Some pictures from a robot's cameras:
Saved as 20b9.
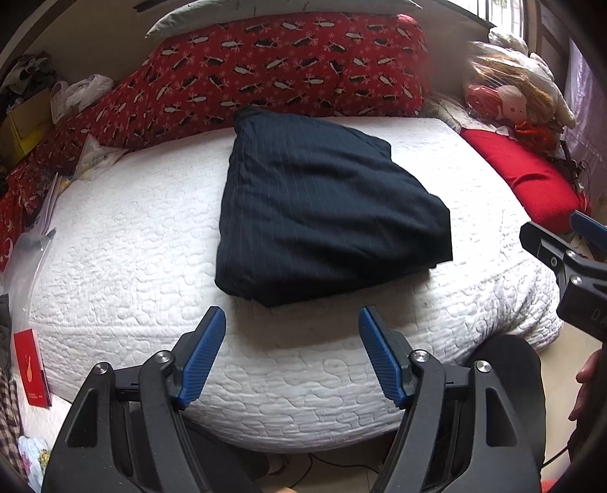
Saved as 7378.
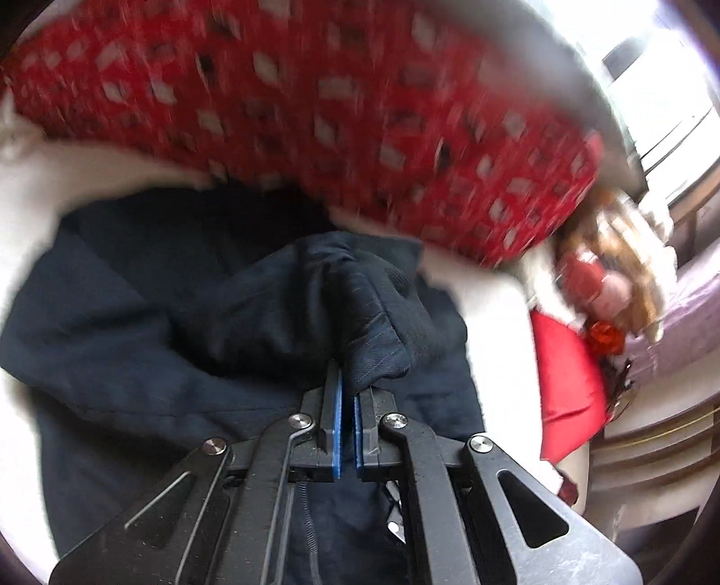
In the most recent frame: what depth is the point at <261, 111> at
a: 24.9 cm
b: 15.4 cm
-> a: 24.9 cm
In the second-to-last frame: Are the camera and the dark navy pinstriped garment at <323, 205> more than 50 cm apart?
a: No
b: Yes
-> a: No
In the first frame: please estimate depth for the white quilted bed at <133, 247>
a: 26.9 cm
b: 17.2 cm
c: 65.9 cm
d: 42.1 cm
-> a: 26.9 cm
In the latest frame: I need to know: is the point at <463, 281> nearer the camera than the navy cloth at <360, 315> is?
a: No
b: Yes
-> a: No
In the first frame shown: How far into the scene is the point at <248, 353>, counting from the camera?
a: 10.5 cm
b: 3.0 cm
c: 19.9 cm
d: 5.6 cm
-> c: 19.9 cm
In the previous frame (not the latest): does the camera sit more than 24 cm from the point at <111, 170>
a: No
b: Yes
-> b: Yes
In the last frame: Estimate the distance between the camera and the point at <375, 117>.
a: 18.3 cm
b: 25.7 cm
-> b: 25.7 cm
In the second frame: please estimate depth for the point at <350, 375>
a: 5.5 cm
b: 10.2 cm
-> b: 10.2 cm
